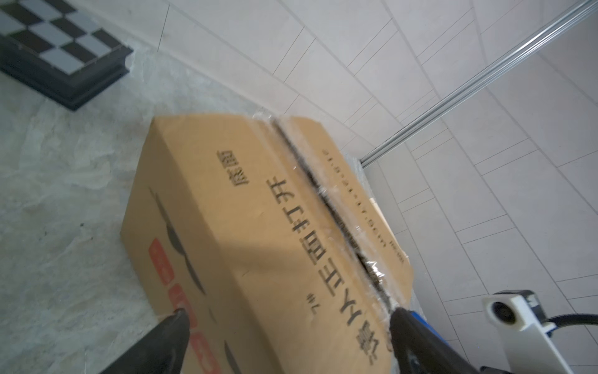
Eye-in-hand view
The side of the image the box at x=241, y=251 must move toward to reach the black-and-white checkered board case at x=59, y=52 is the left.
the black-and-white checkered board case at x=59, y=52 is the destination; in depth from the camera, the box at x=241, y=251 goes farther
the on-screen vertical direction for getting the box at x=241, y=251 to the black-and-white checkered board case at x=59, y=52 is up
